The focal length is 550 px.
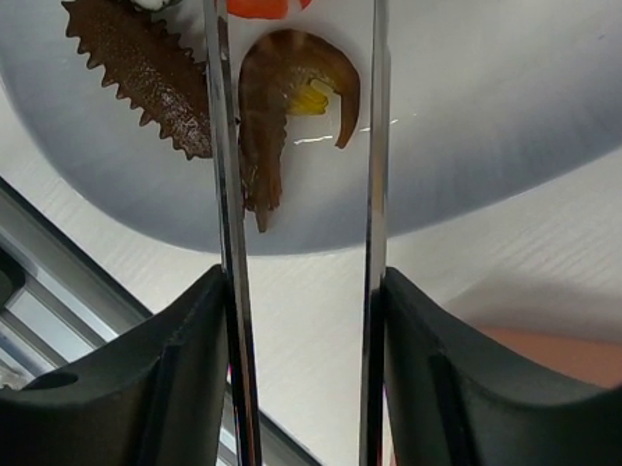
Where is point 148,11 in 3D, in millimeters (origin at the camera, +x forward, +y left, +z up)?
(183, 56, 76)

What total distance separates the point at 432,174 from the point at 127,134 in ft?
0.390

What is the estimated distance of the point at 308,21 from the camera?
0.194 meters

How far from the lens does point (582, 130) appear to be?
17.8cm

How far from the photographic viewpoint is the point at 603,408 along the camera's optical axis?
0.135 feet

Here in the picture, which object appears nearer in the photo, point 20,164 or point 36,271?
point 20,164

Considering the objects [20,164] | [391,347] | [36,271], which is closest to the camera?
[391,347]

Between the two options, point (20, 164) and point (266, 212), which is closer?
point (266, 212)

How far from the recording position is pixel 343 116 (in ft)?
0.654

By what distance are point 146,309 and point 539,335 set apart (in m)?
0.188

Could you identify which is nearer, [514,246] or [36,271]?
[514,246]

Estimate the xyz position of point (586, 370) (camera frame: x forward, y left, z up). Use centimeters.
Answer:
(21.4, -10.7, -5.4)

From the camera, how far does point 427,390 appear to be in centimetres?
8.5

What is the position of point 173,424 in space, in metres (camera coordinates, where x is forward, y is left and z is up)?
(0.083, 0.021, -0.029)

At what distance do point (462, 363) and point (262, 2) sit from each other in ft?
0.453

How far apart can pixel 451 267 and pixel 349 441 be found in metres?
0.114

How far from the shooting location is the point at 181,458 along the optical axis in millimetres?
88

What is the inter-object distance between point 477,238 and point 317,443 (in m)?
0.142

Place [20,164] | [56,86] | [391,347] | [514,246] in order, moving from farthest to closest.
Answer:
[20,164]
[514,246]
[56,86]
[391,347]

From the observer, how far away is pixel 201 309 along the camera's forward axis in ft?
0.359

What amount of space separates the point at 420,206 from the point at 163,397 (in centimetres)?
13.6

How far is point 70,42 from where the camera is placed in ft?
0.658

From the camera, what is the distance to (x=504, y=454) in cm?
5.4
